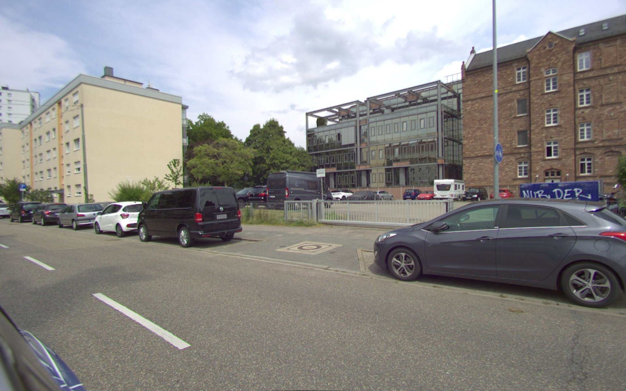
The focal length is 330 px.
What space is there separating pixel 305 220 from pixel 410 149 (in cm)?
3914

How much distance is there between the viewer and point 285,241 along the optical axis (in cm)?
1000

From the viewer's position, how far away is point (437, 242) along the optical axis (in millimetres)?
5641

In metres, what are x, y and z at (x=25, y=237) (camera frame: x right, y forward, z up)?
(-11.46, 13.17, -1.69)

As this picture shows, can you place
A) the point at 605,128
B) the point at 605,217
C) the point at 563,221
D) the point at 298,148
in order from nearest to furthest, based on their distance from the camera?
1. the point at 605,217
2. the point at 563,221
3. the point at 605,128
4. the point at 298,148

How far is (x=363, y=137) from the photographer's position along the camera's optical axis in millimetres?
56272

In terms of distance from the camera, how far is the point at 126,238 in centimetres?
1262

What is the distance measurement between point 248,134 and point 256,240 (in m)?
53.0

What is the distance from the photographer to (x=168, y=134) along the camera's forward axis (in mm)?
46309

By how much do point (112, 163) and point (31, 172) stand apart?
1153 inches

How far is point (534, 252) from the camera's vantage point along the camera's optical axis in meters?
4.81

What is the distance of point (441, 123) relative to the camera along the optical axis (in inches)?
1861

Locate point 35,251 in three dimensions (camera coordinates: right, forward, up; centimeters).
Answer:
(-786, 937, -159)

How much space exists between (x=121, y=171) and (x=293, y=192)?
30.6m

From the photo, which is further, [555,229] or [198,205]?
[198,205]

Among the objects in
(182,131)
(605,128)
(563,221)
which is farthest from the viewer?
(182,131)

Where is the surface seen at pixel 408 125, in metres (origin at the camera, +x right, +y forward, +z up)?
(15.33, 49.78, 10.24)

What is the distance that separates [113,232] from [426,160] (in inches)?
1692

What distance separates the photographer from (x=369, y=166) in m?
54.3

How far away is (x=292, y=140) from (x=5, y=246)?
5267 cm

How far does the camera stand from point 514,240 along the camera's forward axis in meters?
4.93

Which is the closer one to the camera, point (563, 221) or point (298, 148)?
point (563, 221)

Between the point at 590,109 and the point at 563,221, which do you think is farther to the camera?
the point at 590,109
